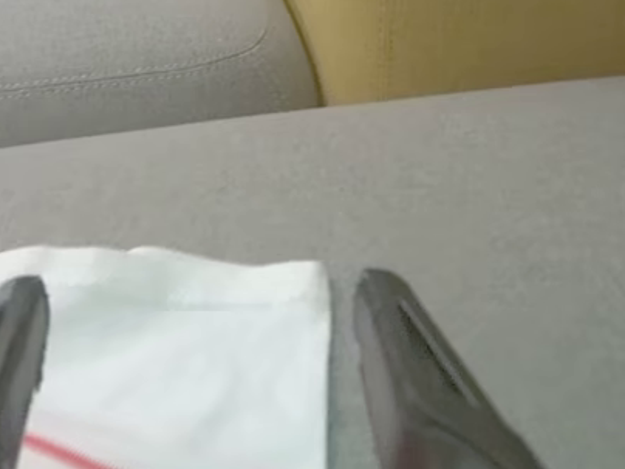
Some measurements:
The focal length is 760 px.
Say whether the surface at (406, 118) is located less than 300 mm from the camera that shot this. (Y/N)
N
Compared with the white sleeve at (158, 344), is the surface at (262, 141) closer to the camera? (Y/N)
N
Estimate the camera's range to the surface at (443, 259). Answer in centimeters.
about 27.8 cm
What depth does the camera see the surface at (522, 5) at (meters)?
about 0.487 m
